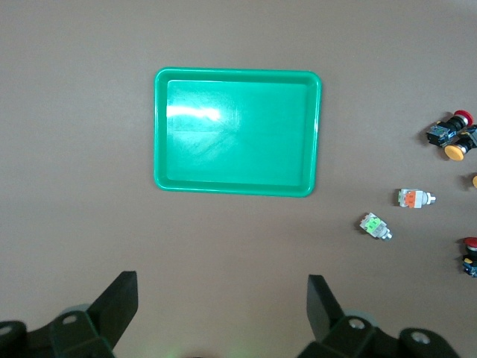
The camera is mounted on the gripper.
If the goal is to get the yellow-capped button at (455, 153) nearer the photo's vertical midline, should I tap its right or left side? Right
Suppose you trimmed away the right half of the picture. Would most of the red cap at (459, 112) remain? No
